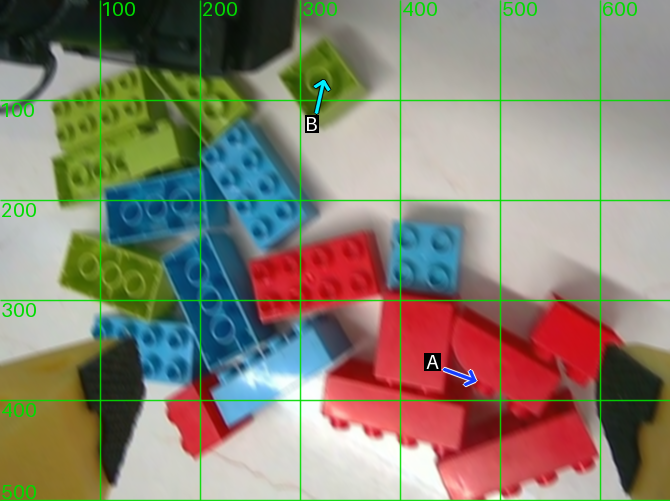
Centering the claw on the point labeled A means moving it 5cm right and 11cm down.
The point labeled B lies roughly 20cm from the fingertips.
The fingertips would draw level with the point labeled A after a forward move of 10cm.
